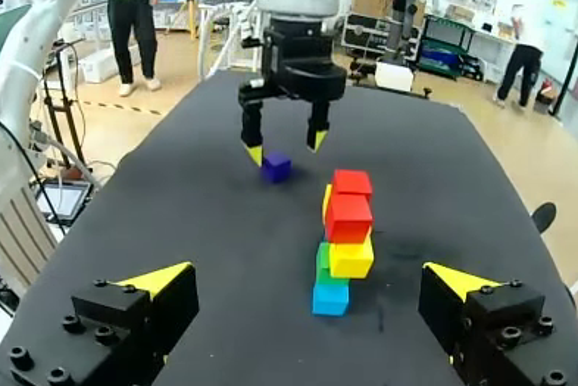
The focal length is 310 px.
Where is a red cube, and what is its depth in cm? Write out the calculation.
Position in the image: (347, 212)
Opposite edges: (348, 241), (350, 194)
Size in pixels = sqrt((350 - 348)^2 + (241 - 194)^2) = 47 px
Real size: about 3.8 cm
Depth = focal length * real size / size in pixels = 310 * 3.8 / 47 = 25.1 cm
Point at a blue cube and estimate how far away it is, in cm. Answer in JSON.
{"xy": [331, 298], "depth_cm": 26.8}
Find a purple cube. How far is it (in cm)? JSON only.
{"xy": [275, 165], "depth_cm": 42.1}
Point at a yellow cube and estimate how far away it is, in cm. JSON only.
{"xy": [350, 258], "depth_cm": 24.0}
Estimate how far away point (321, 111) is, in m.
0.433
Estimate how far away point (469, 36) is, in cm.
405.6
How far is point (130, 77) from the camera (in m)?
2.178
